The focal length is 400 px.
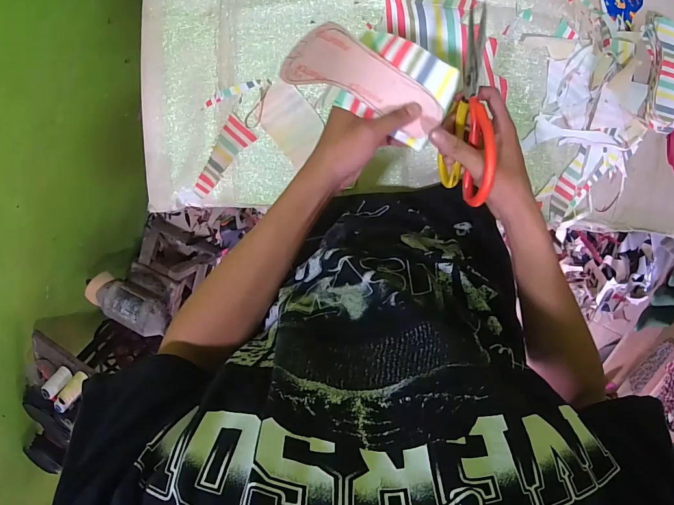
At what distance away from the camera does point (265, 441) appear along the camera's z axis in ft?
0.657

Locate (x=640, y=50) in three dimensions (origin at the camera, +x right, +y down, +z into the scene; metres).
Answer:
(0.448, -0.303, 0.412)

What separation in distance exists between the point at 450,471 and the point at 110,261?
61.63 inches

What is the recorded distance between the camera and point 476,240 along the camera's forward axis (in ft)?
1.456

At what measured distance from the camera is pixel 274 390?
236 mm

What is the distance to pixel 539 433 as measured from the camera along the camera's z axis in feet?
0.706

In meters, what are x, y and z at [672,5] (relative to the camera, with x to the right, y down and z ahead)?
(0.547, -0.411, 0.385)

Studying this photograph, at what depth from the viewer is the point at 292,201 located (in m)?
0.382

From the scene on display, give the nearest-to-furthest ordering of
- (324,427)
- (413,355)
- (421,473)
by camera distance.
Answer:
(421,473) < (324,427) < (413,355)

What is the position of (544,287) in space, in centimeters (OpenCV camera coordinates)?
(21.0, 3.7, 36.8)

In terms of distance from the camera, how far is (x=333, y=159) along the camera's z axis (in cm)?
37.7

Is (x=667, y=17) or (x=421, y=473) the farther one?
(x=667, y=17)

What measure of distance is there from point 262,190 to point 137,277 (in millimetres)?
780

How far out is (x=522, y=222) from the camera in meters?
0.368

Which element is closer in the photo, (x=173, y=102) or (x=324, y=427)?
(x=324, y=427)

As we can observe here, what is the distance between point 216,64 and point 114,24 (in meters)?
0.493

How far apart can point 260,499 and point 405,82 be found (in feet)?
1.212

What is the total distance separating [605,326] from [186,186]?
1.623 m

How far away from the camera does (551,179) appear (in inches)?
21.39

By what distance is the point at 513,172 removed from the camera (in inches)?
14.18

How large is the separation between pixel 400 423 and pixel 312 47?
32.4 cm

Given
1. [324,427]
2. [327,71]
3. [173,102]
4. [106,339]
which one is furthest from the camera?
[106,339]

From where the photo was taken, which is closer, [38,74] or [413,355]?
[413,355]
